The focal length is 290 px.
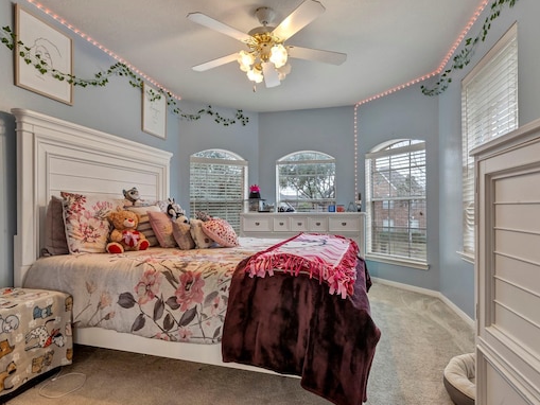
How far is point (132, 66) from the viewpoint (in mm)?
3269

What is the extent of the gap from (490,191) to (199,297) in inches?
57.9

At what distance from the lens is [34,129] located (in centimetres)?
215

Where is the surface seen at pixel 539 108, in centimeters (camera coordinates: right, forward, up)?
(159, 175, 55)

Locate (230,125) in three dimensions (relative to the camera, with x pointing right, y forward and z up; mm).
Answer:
(-611, 4602, 1194)

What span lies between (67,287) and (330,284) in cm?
171

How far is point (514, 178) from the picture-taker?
1032 millimetres

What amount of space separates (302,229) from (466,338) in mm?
2278

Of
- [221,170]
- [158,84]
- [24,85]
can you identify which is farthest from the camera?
[221,170]

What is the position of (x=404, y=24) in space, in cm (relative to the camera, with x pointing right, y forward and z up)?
(116, 255, 152)

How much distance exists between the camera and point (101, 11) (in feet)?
7.78

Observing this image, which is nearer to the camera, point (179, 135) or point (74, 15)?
point (74, 15)

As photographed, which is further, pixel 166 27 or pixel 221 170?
pixel 221 170

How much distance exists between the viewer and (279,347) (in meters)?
1.48

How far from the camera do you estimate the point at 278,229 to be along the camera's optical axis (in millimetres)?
4295

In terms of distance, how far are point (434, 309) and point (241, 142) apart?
341cm

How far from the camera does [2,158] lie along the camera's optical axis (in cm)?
207

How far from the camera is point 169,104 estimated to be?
4003 millimetres

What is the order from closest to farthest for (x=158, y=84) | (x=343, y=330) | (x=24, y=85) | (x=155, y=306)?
(x=343, y=330)
(x=155, y=306)
(x=24, y=85)
(x=158, y=84)

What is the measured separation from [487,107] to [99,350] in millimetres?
3654

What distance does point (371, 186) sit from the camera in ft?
14.2

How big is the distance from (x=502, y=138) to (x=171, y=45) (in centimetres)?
282

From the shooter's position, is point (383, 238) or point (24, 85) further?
point (383, 238)
